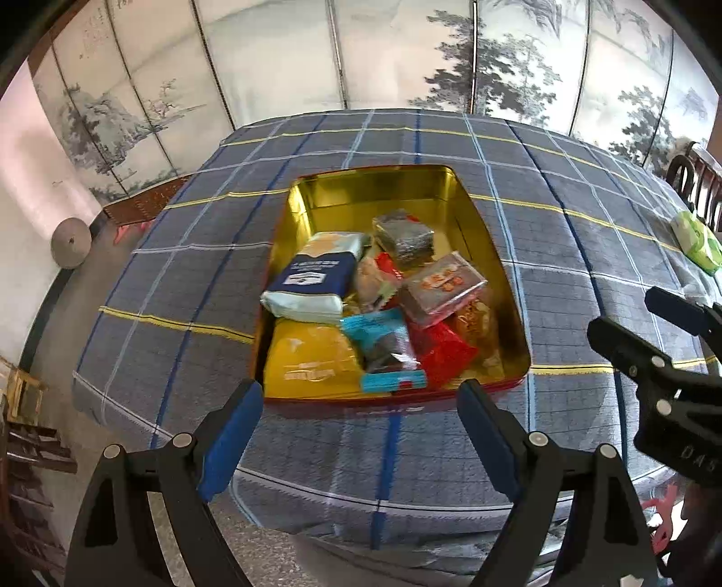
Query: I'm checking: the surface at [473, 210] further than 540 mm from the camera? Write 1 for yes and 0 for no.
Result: 0
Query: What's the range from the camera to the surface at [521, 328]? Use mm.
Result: 154 mm.
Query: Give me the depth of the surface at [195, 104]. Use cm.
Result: 81.5 cm.
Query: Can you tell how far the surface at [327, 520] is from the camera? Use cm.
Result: 14.2 cm.
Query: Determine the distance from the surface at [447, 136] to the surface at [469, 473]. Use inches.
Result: 19.5 in.
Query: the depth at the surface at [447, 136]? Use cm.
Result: 41.0 cm.
